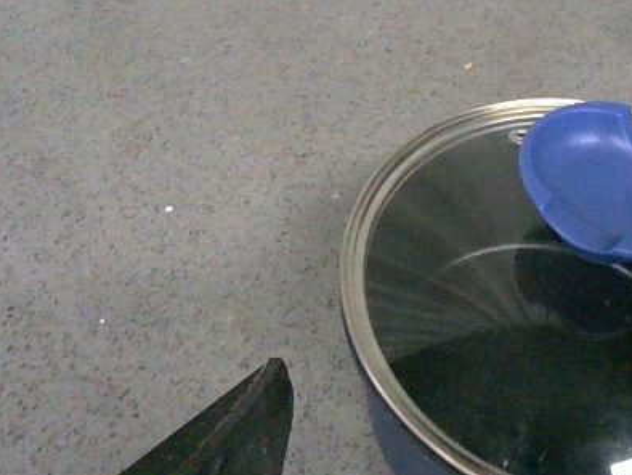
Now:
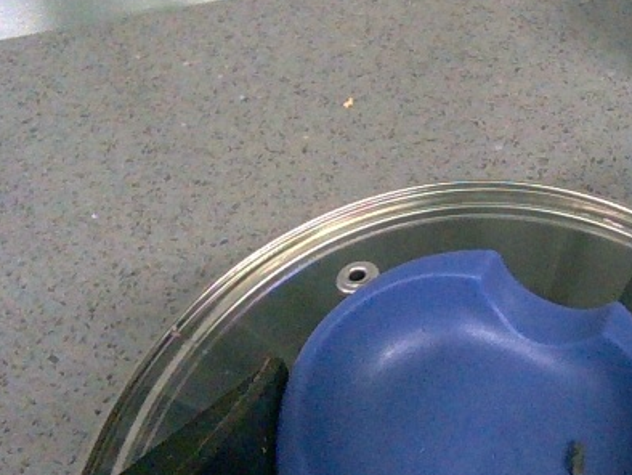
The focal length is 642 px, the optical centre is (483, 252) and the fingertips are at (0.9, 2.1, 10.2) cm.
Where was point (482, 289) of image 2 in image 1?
[621, 121]
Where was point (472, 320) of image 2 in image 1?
[614, 135]
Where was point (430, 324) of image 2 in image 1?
[593, 132]
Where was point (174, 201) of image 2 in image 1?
[333, 112]
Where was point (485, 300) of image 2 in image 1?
[621, 128]
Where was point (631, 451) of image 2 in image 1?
out of view
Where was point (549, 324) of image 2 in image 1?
out of view
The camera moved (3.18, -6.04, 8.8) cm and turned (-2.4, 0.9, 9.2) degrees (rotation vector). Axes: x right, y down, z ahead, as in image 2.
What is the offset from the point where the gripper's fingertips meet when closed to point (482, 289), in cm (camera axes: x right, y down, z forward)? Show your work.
Match in image 1: (621, 121)
Lens distortion: small
With the camera's turn undone = (621, 121) rotated by (2.4, -0.9, -9.2) degrees = (587, 73)
Disparity in y = 73 - 289 = -216 px
Pixels from centre = 73 - 252 = -179 px
Depth = (focal length * move down - pixels from centre * move ahead) / disparity = (642 * (-6.04) - (-179) * 8.8) / (-216) = (-3877.68 - (-1575.2)) / (-216) = -2302.48 / (-216) = 10.7 cm
Right of the camera = (x - centre x) * depth / focal length = (482 - 483) * 10.7 / 642 = 0.0 cm
Down from the camera = (y - centre y) * depth / focal length = (289 - 252) * 10.7 / 642 = 0.6 cm
From the fingertips = (right, down, depth) - fingertips = (0.0, 0.6, 10.7) - (0.9, 2.1, 10.2) = (-0.9, -1.5, 0.5) cm
If I closed now, would that point be between the fingertips? maybe
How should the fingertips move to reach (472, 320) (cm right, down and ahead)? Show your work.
Match in image 1: (614, 135)
Lens distortion: small
With the camera's turn undone = (614, 135) rotated by (2.4, -0.9, -9.2) degrees = (582, 89)
Disparity in y = 89 - 320 = -231 px
Pixels from centre = 89 - 252 = -163 px
Depth = (focal length * move down - pixels from centre * move ahead) / disparity = (642 * (-6.04) - (-163) * 8.8) / (-231) = (-3877.68 - (-1434.4)) / (-231) = -2443.28 / (-231) = 10.6 cm
Right of the camera = (x - centre x) * depth / focal length = (472 - 483) * 10.6 / 642 = -0.2 cm
Down from the camera = (y - centre y) * depth / focal length = (320 - 252) * 10.6 / 642 = 1.1 cm
From the fingertips = (right, down, depth) - fingertips = (-0.2, 1.1, 10.6) - (0.9, 2.1, 10.2) = (-1.1, -1.0, 0.4) cm
If I closed now, would that point be between the fingertips? maybe
